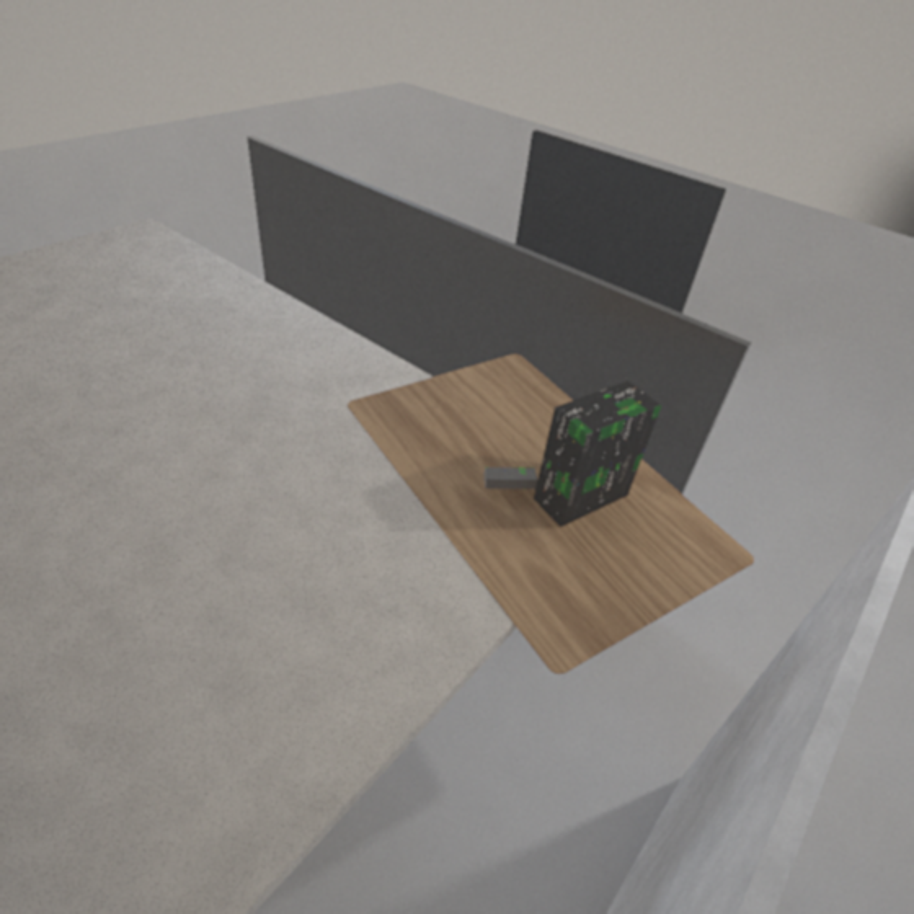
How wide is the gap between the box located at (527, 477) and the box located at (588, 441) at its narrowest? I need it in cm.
2
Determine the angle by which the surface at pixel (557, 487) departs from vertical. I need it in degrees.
0
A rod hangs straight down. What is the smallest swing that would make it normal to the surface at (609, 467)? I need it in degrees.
90
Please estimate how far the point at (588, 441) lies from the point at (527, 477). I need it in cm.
20
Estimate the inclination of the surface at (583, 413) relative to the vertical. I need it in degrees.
90
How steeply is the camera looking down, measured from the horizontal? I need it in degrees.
42
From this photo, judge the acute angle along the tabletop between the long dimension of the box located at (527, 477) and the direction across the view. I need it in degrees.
4
